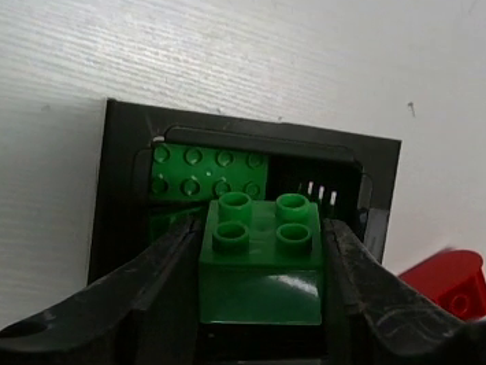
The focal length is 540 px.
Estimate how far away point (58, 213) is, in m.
0.291
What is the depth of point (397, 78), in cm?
34.4
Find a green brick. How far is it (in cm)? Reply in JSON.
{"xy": [260, 262], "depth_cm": 13.2}
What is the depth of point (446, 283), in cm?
33.1
